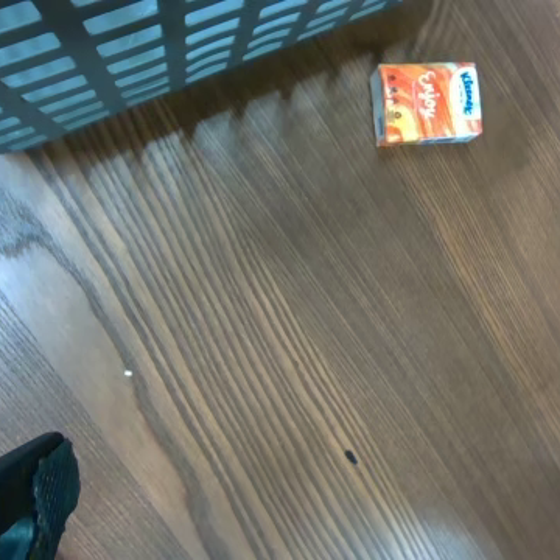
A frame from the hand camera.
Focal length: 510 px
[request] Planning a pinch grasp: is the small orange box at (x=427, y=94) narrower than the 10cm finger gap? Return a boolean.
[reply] true
